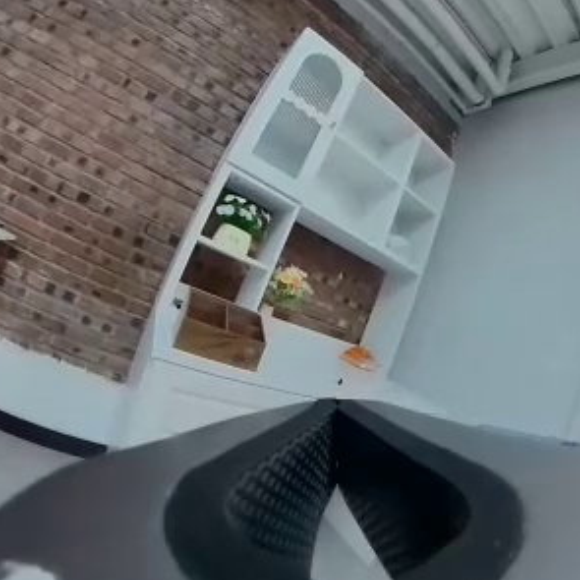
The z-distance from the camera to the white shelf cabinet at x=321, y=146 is 107.2cm.
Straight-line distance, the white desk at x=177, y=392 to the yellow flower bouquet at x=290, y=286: 58.9cm.
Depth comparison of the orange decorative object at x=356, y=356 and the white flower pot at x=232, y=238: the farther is the orange decorative object.
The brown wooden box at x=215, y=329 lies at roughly 59.9cm from the camera.
